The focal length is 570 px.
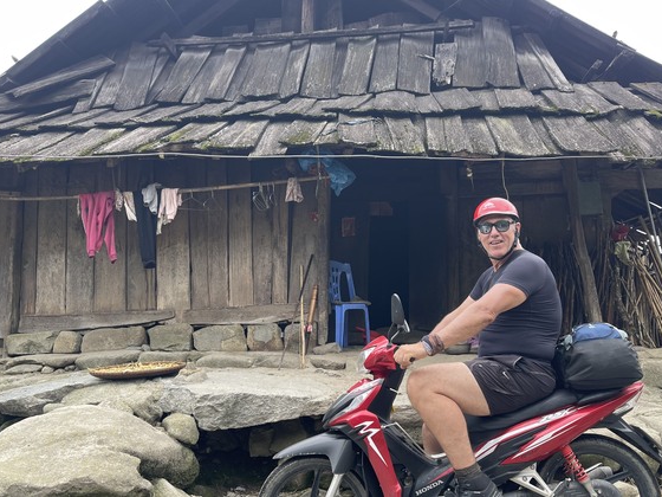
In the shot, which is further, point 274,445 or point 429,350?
point 274,445

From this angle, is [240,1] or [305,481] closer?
[305,481]

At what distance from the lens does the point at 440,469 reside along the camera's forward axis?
10.8 feet

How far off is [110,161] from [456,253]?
468 cm

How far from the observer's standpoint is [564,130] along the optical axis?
628cm

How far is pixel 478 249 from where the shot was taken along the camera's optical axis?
26.3 ft

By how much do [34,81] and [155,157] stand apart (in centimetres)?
330

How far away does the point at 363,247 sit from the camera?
9.02 metres

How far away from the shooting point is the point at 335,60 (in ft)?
26.9

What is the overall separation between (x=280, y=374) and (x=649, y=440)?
3592mm

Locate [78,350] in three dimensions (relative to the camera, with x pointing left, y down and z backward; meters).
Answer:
(3.16, 1.28, -7.22)

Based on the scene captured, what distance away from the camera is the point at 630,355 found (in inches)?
124

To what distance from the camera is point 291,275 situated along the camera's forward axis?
697cm

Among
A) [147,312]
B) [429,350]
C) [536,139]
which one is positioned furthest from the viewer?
[147,312]

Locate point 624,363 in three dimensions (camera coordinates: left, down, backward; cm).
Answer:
(-160, 63, -312)

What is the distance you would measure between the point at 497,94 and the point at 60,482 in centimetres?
621

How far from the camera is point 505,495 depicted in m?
3.20

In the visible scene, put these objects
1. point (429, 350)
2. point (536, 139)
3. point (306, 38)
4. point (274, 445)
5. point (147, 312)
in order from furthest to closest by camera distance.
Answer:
point (306, 38)
point (147, 312)
point (536, 139)
point (274, 445)
point (429, 350)

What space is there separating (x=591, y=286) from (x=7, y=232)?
290 inches

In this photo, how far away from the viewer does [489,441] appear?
126 inches

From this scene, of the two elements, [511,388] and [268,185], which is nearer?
[511,388]

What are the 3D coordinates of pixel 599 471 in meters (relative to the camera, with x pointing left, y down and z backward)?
(-1.56, 1.29, -3.32)

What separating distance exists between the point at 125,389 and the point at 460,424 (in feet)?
12.1
